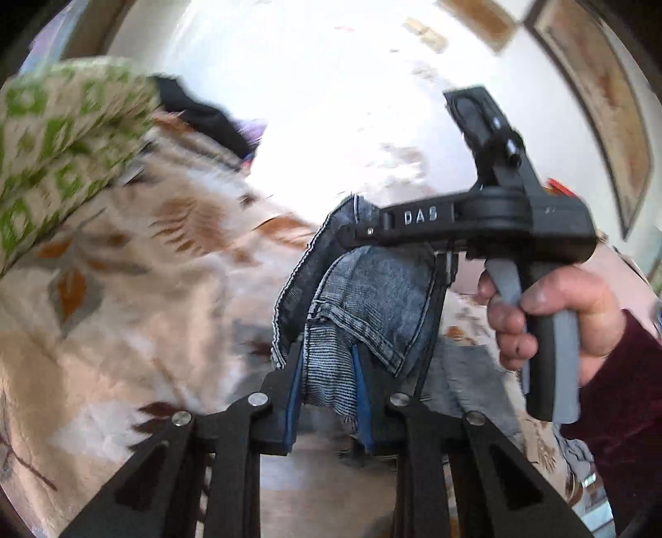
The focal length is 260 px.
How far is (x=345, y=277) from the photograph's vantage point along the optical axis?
0.464ft

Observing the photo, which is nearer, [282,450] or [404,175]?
[282,450]

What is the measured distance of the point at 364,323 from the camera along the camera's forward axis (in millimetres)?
134

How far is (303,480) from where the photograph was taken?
0.438 ft

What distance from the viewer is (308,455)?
0.152 metres

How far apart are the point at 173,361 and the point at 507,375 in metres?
0.632

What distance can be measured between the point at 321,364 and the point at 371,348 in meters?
0.030

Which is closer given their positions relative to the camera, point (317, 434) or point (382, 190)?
point (317, 434)

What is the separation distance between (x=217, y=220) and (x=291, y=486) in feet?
1.032

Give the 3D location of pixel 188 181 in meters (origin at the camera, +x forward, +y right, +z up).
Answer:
(0.341, -0.221, 0.164)

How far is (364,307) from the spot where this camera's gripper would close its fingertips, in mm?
31

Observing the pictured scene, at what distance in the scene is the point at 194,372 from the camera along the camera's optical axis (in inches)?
6.14

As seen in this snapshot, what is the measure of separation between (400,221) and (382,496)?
0.662ft

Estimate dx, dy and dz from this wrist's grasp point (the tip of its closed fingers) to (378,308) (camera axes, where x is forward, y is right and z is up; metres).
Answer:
(0.012, 0.030, 0.021)

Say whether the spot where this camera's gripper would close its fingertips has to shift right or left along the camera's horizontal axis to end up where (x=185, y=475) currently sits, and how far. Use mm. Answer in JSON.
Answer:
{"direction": "left", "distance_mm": 37}

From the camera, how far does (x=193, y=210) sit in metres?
0.300

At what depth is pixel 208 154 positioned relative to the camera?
0.399m

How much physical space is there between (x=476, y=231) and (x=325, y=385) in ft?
0.322

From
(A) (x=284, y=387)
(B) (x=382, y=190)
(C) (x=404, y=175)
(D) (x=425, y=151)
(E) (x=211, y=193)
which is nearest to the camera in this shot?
(A) (x=284, y=387)

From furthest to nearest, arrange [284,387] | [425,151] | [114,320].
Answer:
1. [425,151]
2. [114,320]
3. [284,387]

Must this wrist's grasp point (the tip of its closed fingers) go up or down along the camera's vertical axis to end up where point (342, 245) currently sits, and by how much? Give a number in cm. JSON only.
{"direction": "up", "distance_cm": 5.9}

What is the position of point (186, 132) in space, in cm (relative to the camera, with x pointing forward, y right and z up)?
(36.3, -26.5, 28.8)

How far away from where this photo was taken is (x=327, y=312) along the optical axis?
12.9 cm

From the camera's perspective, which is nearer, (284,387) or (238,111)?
(284,387)

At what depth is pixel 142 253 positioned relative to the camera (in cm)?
19.7

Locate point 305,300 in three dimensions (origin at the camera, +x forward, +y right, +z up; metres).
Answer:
(0.144, -0.012, -0.009)

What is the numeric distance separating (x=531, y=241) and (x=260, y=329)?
216 millimetres
